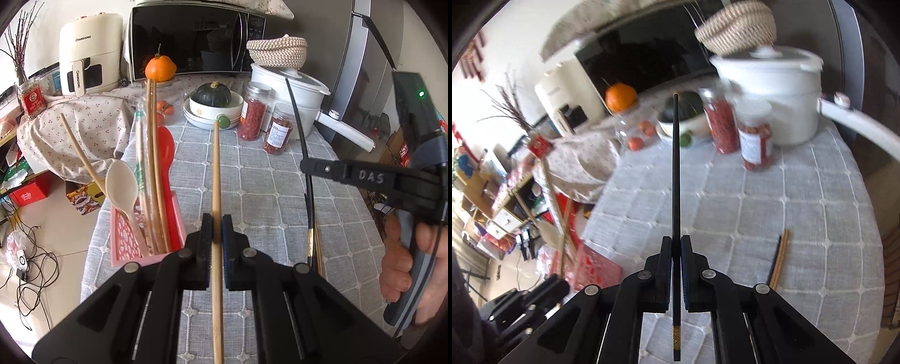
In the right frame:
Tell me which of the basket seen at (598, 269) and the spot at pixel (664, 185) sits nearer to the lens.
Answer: the basket seen at (598, 269)
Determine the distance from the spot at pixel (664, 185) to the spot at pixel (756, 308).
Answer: 30.8 cm
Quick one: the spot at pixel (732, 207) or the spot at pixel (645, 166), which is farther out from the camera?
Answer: the spot at pixel (645, 166)
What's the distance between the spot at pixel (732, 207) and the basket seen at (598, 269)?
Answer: 22.8 cm
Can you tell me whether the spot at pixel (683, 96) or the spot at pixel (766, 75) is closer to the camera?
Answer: the spot at pixel (766, 75)
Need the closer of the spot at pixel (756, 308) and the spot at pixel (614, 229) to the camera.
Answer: the spot at pixel (756, 308)
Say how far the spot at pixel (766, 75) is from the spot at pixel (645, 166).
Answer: 32.7 cm
